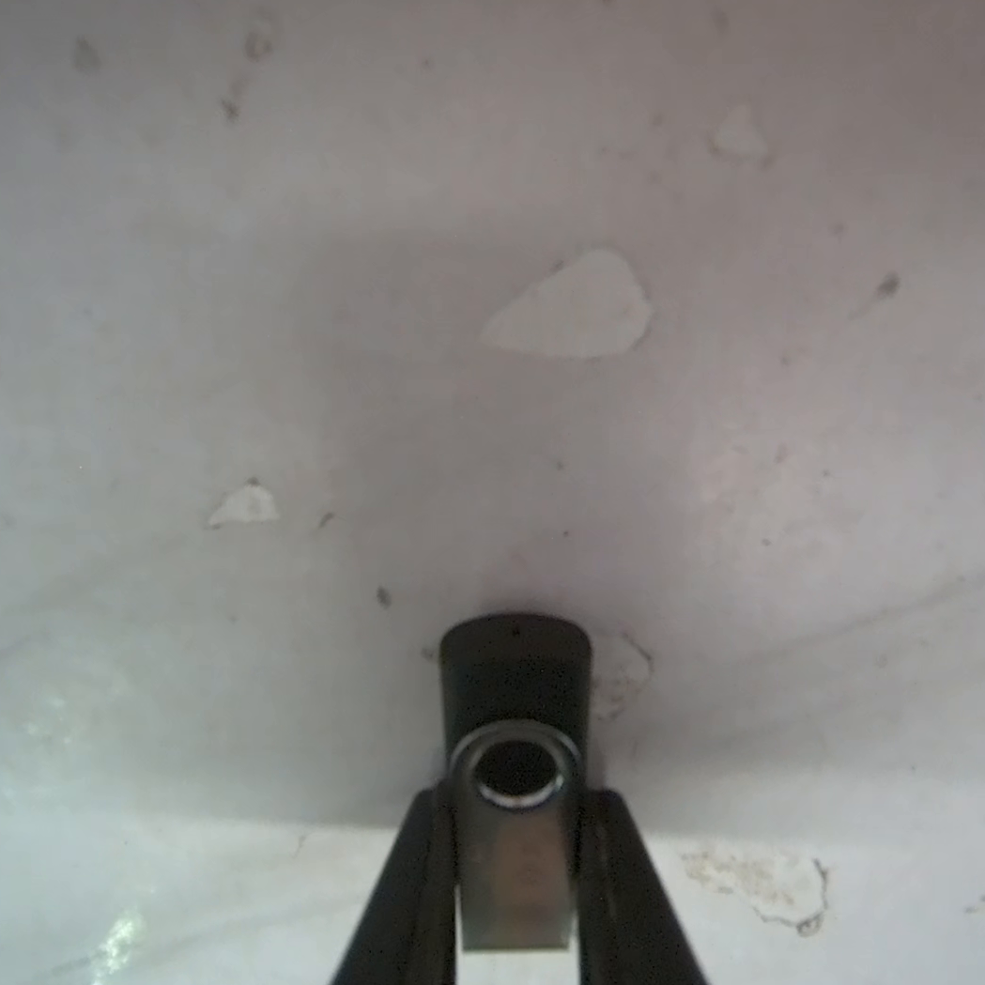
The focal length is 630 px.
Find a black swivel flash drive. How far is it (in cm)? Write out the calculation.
Position in the image: (515, 684)
Opposite edges: (446, 783), (585, 780)
Apparent size = √((585 - 446)² + (783 - 780)²) = 139 px
Real size ≈ 1.8 cm
Depth = focal length × real size / apparent size = 630 × 1.8 / 139 = 8.2 cm
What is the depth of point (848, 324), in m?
0.069
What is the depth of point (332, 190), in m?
0.064
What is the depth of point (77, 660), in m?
0.087
